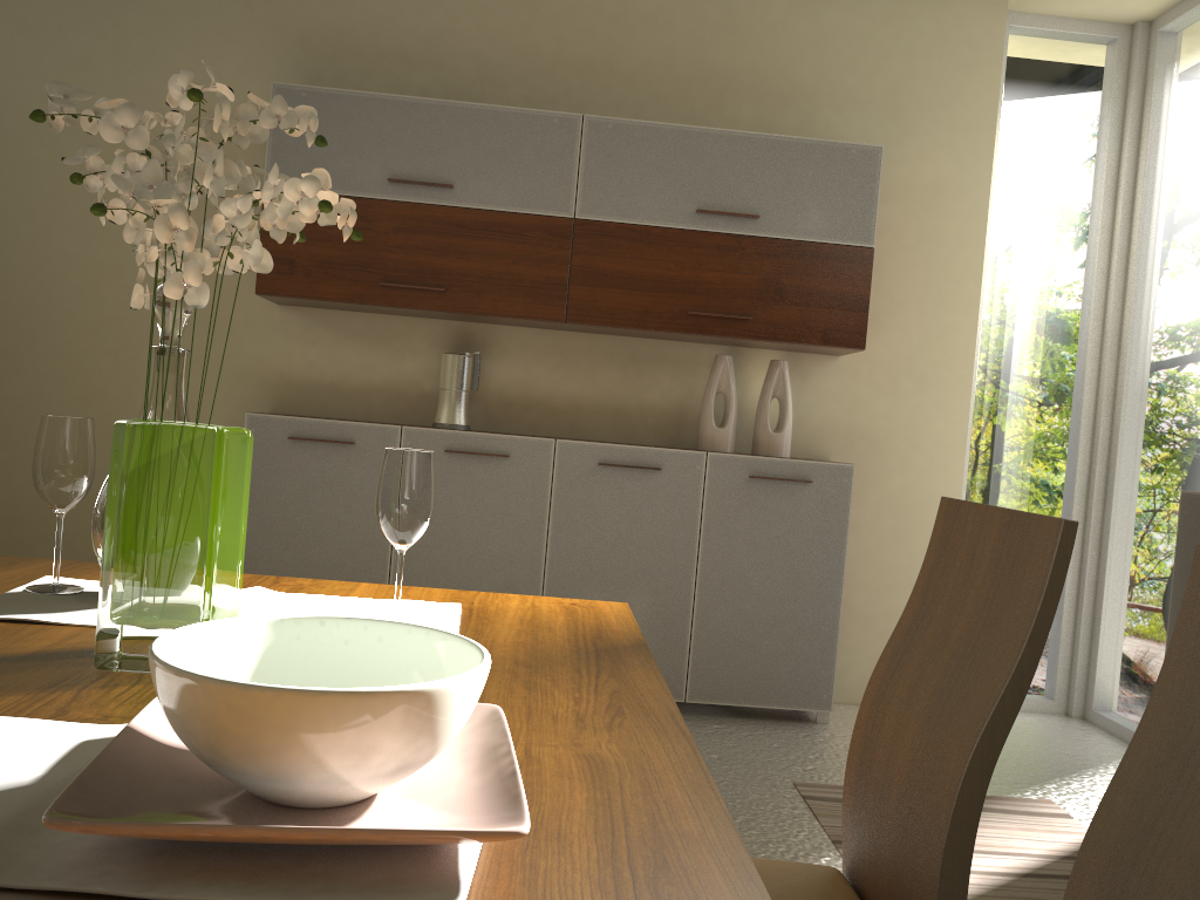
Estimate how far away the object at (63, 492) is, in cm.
138.2
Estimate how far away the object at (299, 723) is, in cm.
73.9
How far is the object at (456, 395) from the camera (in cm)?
407.6
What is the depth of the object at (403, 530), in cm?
133.7
